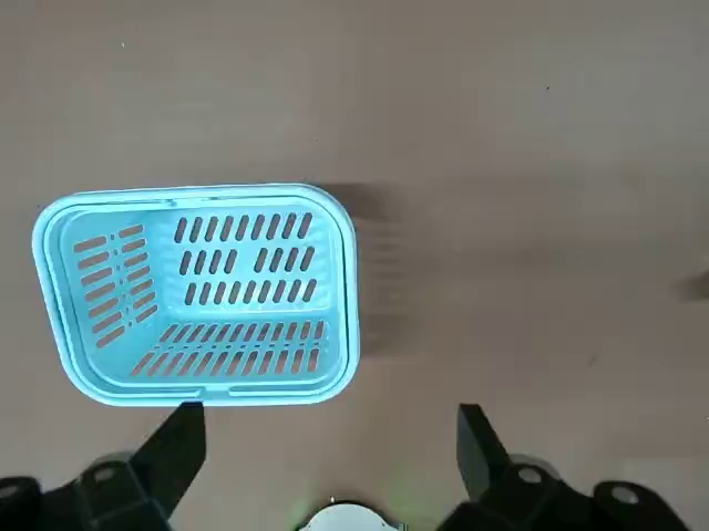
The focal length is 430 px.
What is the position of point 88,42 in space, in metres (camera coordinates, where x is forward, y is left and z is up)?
(0.538, 0.339, 0.290)

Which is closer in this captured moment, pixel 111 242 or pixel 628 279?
pixel 111 242

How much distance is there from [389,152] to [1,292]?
1.993ft

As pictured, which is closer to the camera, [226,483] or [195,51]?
[195,51]

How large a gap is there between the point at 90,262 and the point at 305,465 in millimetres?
451

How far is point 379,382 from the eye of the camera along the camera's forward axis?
66.0 cm

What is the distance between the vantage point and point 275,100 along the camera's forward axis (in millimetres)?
551

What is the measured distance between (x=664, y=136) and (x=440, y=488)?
2.026ft

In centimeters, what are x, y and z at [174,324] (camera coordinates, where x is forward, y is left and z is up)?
(61.8, 26.2, -7.7)

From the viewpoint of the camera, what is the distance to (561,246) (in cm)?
59.2

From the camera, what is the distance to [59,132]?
0.570m

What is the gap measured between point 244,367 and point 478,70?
0.466 meters

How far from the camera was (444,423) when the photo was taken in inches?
26.66

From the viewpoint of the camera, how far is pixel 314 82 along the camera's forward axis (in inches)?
21.39

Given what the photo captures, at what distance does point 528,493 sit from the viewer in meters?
0.090

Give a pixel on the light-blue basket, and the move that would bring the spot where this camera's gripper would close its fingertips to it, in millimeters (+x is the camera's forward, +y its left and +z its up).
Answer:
(201, 293), offset (470, 218, 18)

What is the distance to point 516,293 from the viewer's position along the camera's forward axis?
61.3cm

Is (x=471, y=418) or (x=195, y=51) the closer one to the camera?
(x=471, y=418)
